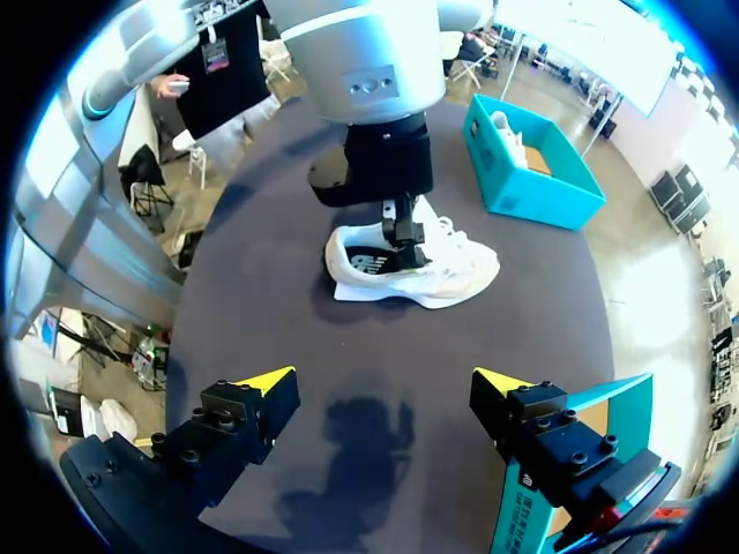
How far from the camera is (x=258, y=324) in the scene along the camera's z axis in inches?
14.50

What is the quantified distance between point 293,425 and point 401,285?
27.2 cm

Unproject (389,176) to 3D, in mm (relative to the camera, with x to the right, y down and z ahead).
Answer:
(3, -87, 183)

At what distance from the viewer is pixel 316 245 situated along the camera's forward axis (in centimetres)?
43.5

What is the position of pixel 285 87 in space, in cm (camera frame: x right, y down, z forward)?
(-137.0, -269.5, 230.1)

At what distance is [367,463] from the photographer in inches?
11.58

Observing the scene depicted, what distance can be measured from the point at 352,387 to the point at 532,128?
0.886 meters

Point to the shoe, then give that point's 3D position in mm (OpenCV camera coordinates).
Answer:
(446, 268), at (87, -22, 344)

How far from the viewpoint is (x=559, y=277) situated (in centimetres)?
44.4

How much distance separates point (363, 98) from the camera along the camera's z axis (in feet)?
0.356

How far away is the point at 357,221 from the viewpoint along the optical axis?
46.2 cm

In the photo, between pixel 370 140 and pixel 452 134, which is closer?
pixel 370 140

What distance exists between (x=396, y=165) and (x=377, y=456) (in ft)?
1.231

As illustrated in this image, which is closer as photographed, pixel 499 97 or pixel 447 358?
pixel 447 358

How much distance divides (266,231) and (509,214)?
0.531 meters

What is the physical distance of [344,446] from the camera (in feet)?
0.996

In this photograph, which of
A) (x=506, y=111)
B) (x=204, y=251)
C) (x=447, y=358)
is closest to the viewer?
(x=447, y=358)

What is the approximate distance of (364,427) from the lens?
1.044 ft
